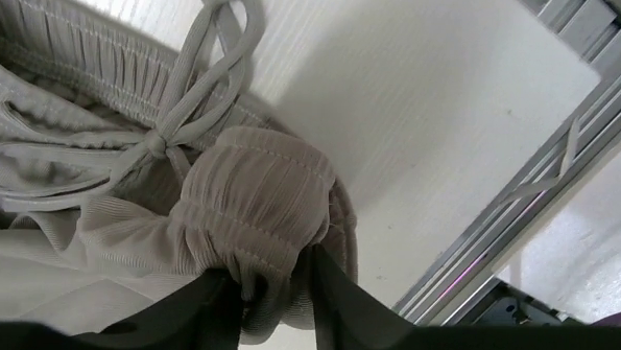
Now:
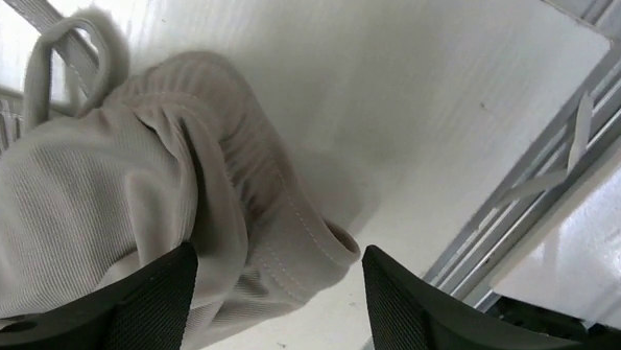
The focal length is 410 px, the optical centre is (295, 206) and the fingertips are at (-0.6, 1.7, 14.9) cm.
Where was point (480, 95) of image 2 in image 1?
[509, 103]
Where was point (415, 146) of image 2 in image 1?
[455, 139]
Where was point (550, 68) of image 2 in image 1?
[559, 90]
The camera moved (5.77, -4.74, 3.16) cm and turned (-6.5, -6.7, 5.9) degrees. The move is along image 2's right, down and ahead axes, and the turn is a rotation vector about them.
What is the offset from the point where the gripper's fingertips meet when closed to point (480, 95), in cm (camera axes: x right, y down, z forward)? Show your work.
Same point in image 1: (509, 103)
Lens distortion: small
Without the rotation = (509, 103) rotated by (6.5, 6.7, -5.9) degrees = (569, 15)
Shift in x = 569 − 480 = 89 px
Pixels from centre = 569 − 295 = 274 px
Depth = (focal length × move right − pixels from centre × move ahead) ÷ shift = (410 × 5.77 − 274 × 3.16) ÷ 89 = (2365.7 − 865.84) ÷ 89 = 1499.86 ÷ 89 = 16.9 cm
Right of the camera = (x − centre x) × depth ÷ focal length = (480 − 295) × 16.9 ÷ 410 = 7.6 cm
Down from the camera = (y − centre y) × depth ÷ focal length = (95 − 206) × 16.9 ÷ 410 = -4.6 cm
Offset = (right, down, depth) − fingertips = (7.6, -4.6, 16.9) − (-0.6, 1.7, 14.9) = (8.2, -6.3, 2.0) cm
Would the fingertips close on that exact spot? no
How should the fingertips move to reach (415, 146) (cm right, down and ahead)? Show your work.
Same point in image 1: (455, 139)
Lens distortion: small
Without the rotation = (455, 139) rotated by (6.5, 6.7, -5.9) degrees = (508, 65)
Shift in x = 508 − 415 = 93 px
Pixels from centre = 508 − 295 = 213 px
Depth = (focal length × move right − pixels from centre × move ahead) ÷ shift = (410 × 5.77 − 213 × 3.16) ÷ 93 = (2365.7 − 673.08) ÷ 93 = 1692.62 ÷ 93 = 18.2 cm
Right of the camera = (x − centre x) × depth ÷ focal length = (415 − 295) × 18.2 ÷ 410 = 5.3 cm
Down from the camera = (y − centre y) × depth ÷ focal length = (146 − 206) × 18.2 ÷ 410 = -2.7 cm
Offset = (right, down, depth) − fingertips = (5.3, -2.7, 18.2) − (-0.6, 1.7, 14.9) = (5.9, -4.4, 3.3) cm
Would the fingertips close on that exact spot? no
